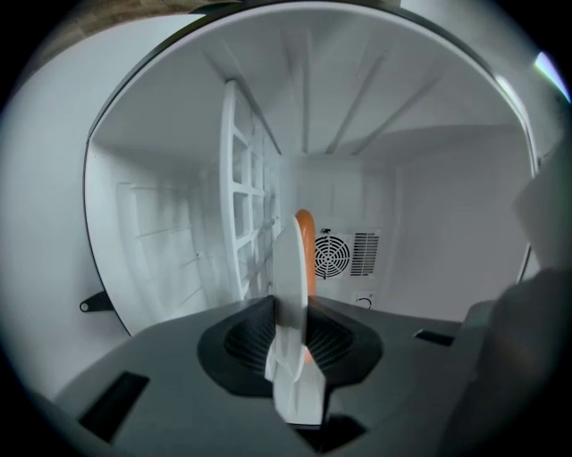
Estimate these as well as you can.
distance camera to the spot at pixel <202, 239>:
9.5in
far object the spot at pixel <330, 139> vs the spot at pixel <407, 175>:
the spot at pixel <407, 175>
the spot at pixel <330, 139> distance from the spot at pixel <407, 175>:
6.4in
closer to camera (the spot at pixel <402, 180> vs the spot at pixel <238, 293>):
the spot at pixel <238, 293>
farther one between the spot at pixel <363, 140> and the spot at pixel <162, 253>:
the spot at pixel <162, 253>
